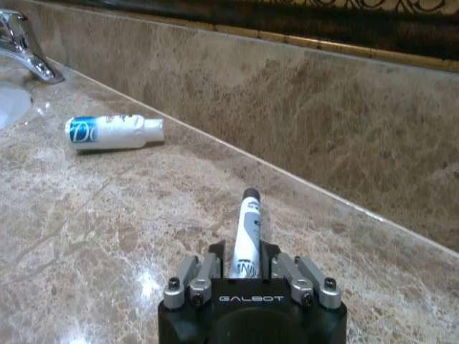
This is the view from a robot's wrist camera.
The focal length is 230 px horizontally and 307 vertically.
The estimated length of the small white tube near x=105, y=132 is 138mm.
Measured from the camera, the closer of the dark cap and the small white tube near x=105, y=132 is the dark cap.
